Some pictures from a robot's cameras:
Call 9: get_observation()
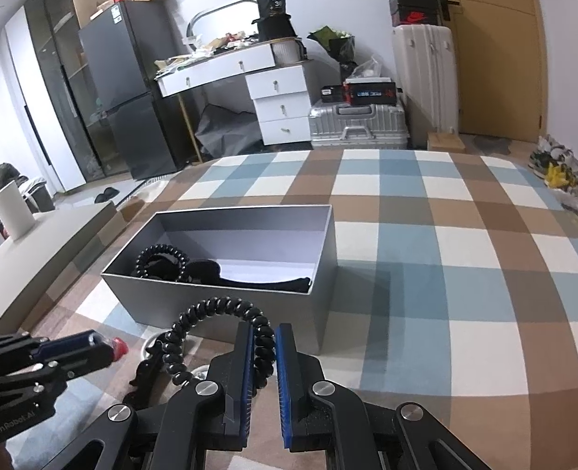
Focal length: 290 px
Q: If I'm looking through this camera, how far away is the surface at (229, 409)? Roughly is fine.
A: 7 cm
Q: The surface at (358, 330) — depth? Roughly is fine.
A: 20 cm
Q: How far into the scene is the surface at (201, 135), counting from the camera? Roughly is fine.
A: 188 cm
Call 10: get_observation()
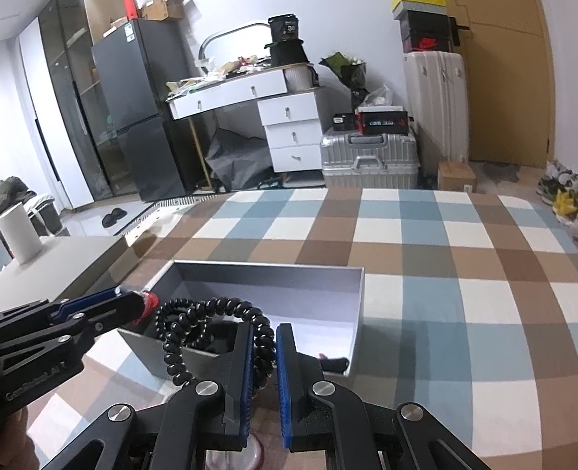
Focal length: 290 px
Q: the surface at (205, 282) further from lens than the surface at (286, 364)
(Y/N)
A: Y
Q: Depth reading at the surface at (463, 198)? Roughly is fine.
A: 43 cm
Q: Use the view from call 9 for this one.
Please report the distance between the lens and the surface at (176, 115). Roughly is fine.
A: 187 cm
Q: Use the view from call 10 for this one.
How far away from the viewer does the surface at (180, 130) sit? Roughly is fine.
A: 188 cm
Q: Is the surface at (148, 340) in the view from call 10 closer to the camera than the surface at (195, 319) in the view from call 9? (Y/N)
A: N
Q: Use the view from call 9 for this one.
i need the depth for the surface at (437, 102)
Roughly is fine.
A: 126 cm
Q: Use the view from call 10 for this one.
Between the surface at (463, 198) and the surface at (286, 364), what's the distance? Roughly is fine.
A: 47 cm
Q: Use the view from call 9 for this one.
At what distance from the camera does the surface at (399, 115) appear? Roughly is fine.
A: 120 cm
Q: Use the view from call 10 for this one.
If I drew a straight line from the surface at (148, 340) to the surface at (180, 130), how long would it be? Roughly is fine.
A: 201 cm
